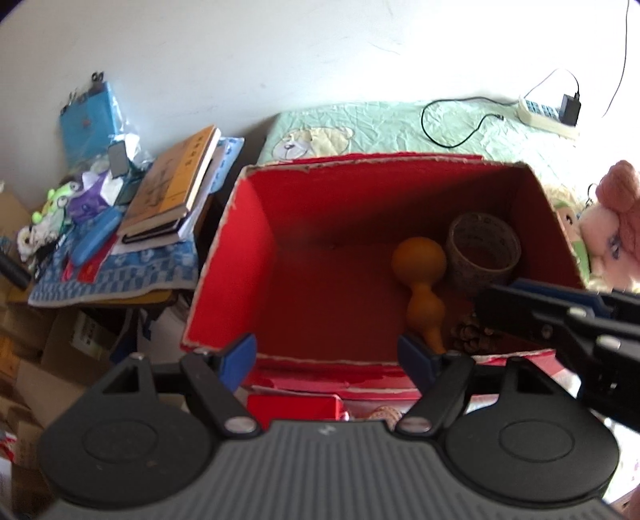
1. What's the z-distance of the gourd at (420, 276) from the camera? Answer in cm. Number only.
29
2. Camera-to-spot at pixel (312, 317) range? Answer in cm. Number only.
33
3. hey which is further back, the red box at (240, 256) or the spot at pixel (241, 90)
spot at pixel (241, 90)
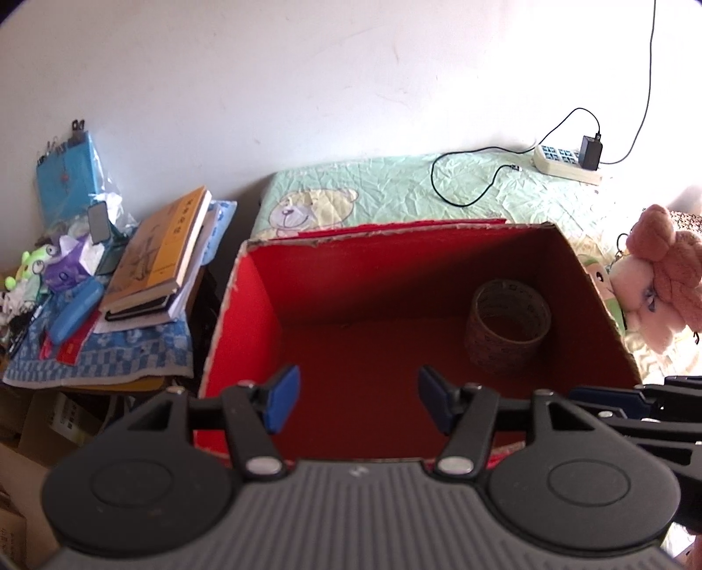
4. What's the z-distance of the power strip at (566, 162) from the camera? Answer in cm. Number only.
55
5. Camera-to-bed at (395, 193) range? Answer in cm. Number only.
56
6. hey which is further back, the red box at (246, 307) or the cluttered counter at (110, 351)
cluttered counter
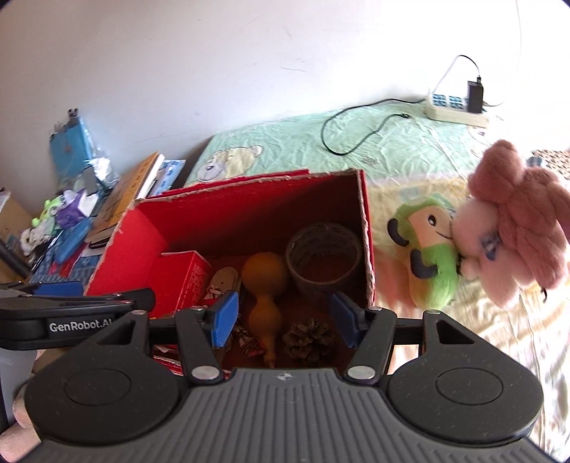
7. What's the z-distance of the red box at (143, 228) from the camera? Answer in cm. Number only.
34
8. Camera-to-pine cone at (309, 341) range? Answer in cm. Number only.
23
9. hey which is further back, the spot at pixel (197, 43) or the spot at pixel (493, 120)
spot at pixel (197, 43)
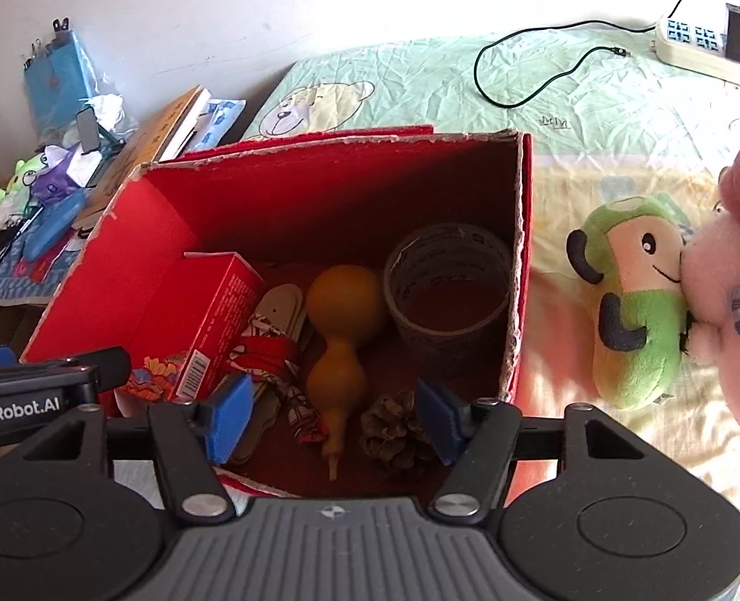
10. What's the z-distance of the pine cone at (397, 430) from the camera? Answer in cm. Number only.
23
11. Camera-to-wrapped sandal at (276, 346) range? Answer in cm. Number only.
29
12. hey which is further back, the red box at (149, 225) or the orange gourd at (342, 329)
red box
